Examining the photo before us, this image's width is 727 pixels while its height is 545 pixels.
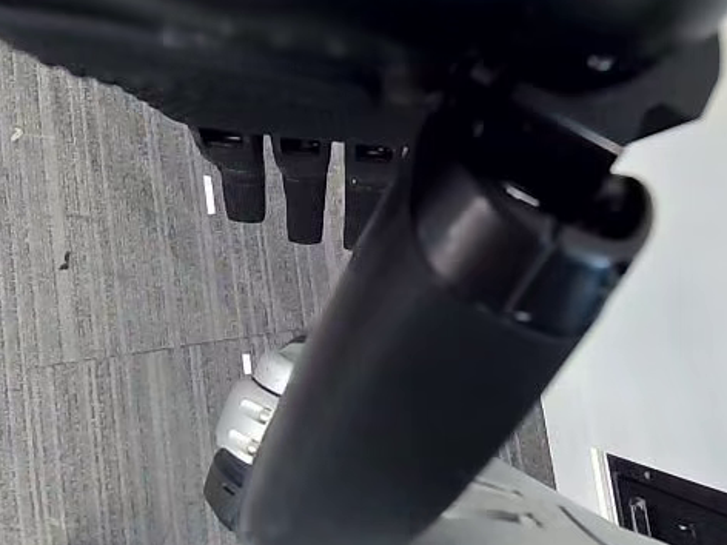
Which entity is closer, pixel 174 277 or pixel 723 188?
pixel 723 188

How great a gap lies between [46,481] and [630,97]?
0.663m

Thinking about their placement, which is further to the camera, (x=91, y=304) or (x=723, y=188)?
(x=91, y=304)

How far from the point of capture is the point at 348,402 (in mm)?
58

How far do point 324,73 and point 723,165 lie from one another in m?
0.428

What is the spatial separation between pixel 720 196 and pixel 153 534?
26.06 inches

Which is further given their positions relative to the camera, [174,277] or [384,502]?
[174,277]

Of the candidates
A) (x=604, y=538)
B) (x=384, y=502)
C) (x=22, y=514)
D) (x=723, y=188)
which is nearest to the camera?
(x=384, y=502)

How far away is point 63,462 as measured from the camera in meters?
0.543

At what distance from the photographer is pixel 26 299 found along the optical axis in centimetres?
55.2

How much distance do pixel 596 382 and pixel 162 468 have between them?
20.84 inches

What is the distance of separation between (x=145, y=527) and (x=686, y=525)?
575 mm

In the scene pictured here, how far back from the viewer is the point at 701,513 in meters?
0.445

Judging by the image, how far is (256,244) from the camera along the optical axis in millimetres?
604

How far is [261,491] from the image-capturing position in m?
0.074

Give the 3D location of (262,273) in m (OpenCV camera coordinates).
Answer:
(-0.128, 0.001, 0.602)

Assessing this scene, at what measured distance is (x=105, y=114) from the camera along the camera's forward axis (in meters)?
0.586

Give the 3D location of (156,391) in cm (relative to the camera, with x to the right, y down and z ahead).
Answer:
(-24.2, 14.0, 56.7)

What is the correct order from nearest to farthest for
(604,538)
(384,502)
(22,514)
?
1. (384,502)
2. (604,538)
3. (22,514)

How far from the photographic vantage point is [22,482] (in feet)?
1.752

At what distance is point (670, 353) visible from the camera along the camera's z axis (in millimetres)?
452

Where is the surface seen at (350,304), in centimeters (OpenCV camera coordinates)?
(-0.2, 0.4, 5.8)

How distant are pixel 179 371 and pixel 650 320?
526mm
